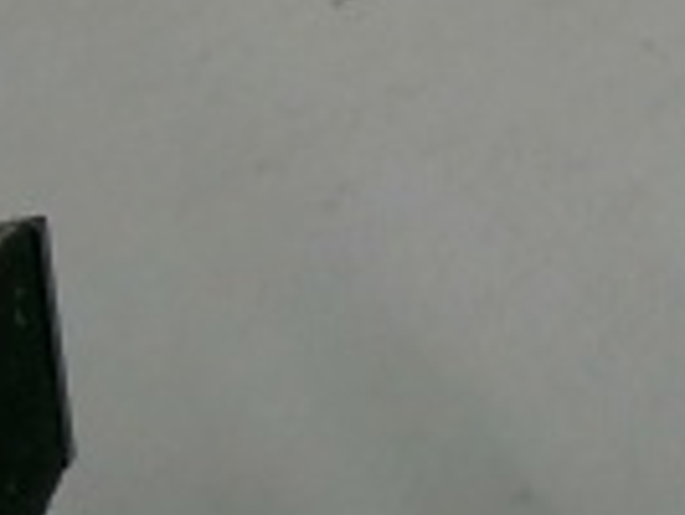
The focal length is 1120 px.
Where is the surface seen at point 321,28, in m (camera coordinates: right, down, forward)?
(-0.004, -0.045, 0.218)

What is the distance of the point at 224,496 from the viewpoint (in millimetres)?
159

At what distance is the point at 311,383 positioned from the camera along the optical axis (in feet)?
0.556

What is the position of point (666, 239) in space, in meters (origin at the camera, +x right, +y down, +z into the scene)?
(0.054, -0.003, 0.183)

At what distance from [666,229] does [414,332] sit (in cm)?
4.7

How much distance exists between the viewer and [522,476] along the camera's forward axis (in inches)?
6.25

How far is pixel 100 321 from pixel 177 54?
0.201 ft

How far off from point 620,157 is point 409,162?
0.037 meters

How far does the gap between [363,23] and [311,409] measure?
0.086 metres

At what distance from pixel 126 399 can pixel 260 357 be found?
0.021 metres

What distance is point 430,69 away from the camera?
8.24 inches

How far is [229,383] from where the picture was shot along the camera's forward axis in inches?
6.70

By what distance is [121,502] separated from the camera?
16.0 centimetres

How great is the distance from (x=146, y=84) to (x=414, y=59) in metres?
0.050

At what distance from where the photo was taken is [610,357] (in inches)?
6.68

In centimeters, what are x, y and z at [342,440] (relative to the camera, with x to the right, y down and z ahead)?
(0.0, 2.6, 16.4)

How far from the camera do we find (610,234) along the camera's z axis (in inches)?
7.24

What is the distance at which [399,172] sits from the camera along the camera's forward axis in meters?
0.194
